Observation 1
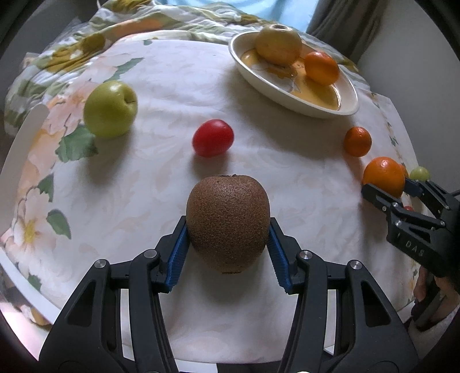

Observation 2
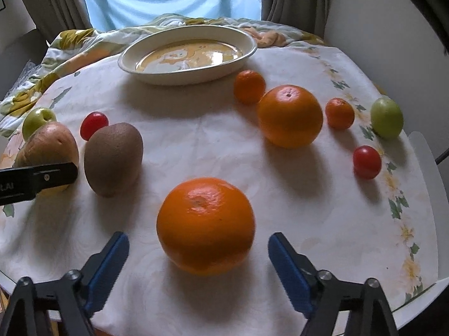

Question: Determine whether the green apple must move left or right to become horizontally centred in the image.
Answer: right

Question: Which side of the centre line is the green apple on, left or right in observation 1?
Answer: left

